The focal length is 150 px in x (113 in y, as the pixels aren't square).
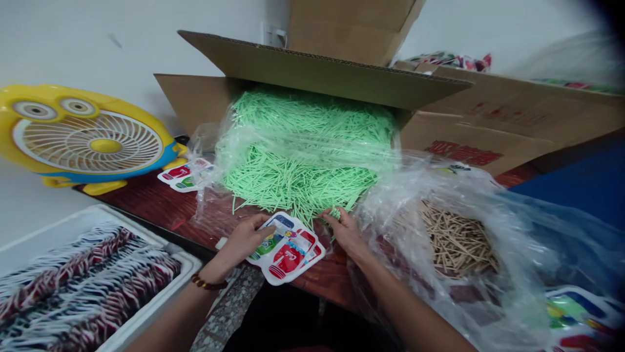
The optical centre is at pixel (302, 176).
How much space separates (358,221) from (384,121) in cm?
41.0

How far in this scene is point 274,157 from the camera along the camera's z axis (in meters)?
0.451

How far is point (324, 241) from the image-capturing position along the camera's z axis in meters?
0.362

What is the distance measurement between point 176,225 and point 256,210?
0.183m

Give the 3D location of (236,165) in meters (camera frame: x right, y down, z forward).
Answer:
(-0.195, -0.044, 0.453)

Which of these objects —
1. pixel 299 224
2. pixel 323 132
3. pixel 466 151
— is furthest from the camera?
pixel 466 151

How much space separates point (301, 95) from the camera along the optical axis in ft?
1.623

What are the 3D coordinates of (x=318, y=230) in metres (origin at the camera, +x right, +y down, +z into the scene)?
(0.039, 0.176, 0.383)

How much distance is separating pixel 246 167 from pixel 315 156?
0.205 metres

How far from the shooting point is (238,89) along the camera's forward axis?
16.78 inches

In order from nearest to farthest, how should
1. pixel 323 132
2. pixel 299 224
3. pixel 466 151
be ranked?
pixel 299 224, pixel 323 132, pixel 466 151

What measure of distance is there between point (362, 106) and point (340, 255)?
566 millimetres

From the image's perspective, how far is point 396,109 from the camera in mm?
471

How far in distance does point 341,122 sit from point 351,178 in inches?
8.92

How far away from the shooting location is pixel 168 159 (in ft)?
1.443

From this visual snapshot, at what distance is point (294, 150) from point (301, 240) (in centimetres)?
30.6

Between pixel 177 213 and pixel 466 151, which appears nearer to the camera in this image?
pixel 177 213

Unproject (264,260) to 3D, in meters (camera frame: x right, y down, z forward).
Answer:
(-0.075, 0.219, 0.305)

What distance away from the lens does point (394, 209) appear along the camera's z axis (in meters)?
0.368

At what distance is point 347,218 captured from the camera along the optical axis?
0.334 m

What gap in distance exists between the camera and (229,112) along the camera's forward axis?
0.435 m

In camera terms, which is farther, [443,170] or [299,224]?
[443,170]
